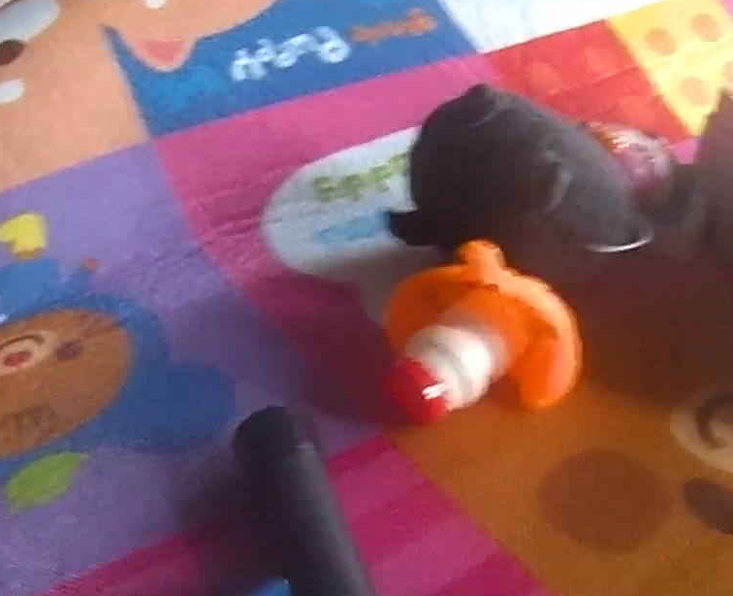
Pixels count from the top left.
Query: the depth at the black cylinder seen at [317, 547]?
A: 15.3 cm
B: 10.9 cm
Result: A
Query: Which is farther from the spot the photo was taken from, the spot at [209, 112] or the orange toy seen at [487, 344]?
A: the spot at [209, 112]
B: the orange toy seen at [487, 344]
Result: A
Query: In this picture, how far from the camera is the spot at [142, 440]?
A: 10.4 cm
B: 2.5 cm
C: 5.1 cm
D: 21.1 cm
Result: D
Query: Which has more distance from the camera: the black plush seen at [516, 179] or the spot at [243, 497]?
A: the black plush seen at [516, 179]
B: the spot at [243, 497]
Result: A
